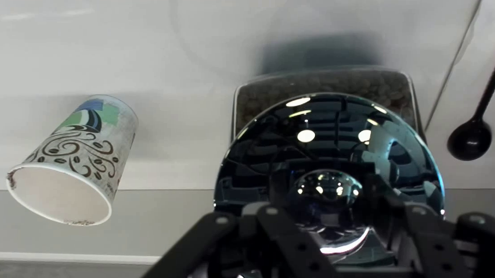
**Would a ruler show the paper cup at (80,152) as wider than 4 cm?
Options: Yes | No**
Yes

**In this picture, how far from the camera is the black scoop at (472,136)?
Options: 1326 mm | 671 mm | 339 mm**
339 mm

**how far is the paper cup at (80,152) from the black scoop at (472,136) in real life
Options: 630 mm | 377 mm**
377 mm

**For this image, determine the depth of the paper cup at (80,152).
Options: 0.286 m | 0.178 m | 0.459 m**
0.286 m

